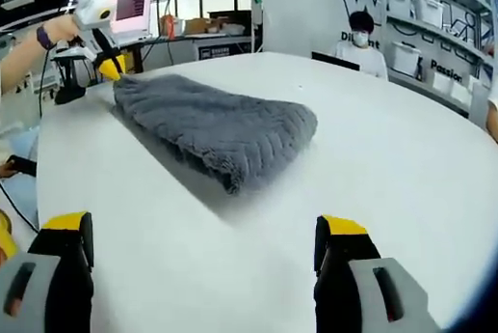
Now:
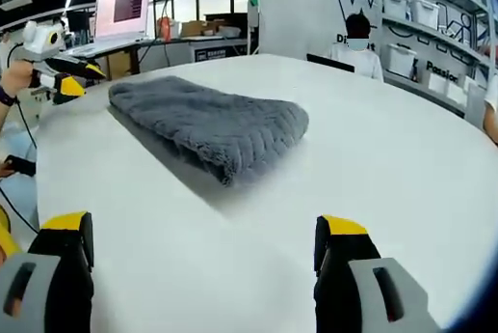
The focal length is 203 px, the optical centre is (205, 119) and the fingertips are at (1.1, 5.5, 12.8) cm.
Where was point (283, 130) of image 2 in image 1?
[291, 134]
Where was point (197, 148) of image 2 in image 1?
[203, 154]
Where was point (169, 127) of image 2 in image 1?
[172, 131]
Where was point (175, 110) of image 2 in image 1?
[179, 112]
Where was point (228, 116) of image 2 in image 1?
[234, 118]
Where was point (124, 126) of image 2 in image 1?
[127, 128]
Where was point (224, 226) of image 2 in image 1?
[227, 230]
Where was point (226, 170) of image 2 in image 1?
[233, 178]
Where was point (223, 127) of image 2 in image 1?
[229, 131]
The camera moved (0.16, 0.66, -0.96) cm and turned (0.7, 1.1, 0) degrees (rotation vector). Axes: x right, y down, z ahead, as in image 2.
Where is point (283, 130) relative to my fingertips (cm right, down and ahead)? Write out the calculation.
In image 1: (291, 134)
Lens distortion: small
Corrected for the turn = (291, 134) rotated by (-0.7, -1.1, 0) degrees = (287, 136)
Disparity in y = 136 - 130 = 6 px, too small to triangulate
Depth by eye ~ 22.6 cm
Right of the camera ~ 9.2 cm
Down from the camera ~ 1.2 cm
Offset = (right, down, depth) - fingertips = (9.2, 1.2, 22.6) - (1.1, 5.5, 12.8) = (8.1, -4.3, 9.8) cm
Between the fingers? no
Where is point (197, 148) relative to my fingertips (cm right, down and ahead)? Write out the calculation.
In image 1: (203, 154)
Lens distortion: small
Corrected for the turn = (203, 154) rotated by (-0.7, -1.1, 0) degrees = (199, 157)
Disparity in y = 157 - 148 = 9 px, too small to triangulate
Depth by eye ~ 19.4 cm
Right of the camera = (x - centre x) * depth / focal length = (197 - 205) * 19.4 / 203 = -0.8 cm
Down from the camera = (y - centre y) * depth / focal length = (148 - 119) * 19.4 / 203 = 2.8 cm
Offset = (right, down, depth) - fingertips = (-0.8, 2.8, 19.4) - (1.1, 5.5, 12.8) = (-1.9, -2.7, 6.6) cm
Between the fingers? no
